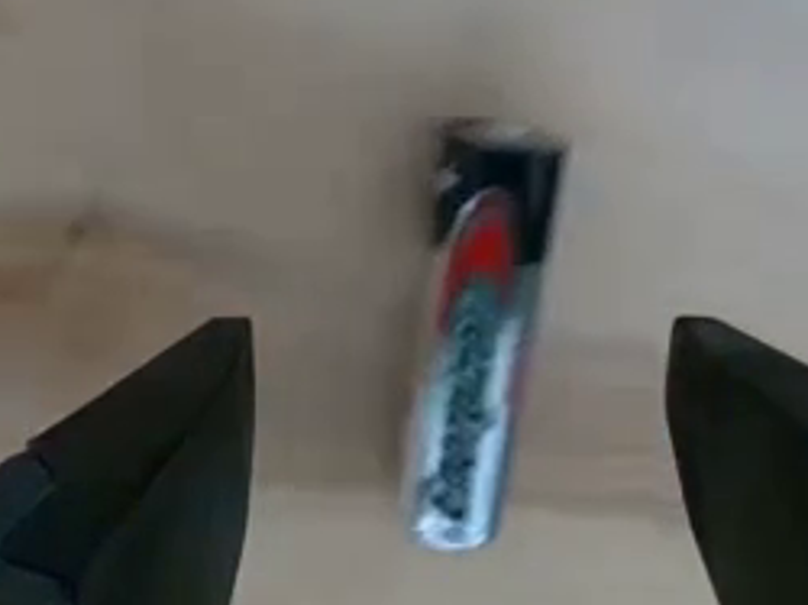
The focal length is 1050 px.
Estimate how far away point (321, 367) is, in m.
0.128
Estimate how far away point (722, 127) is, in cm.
13.4
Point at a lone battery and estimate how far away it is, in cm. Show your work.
Location: (473, 334)
Edges: (444, 547), (504, 127)
Apparent size = √((504 - 444)² + (547 - 127)²) = 424 px
True size ≈ 5.1 cm
Depth = focal length · true size / apparent size = 1050 · 5.1 / 424 = 12.6 cm
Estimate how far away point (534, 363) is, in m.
0.135
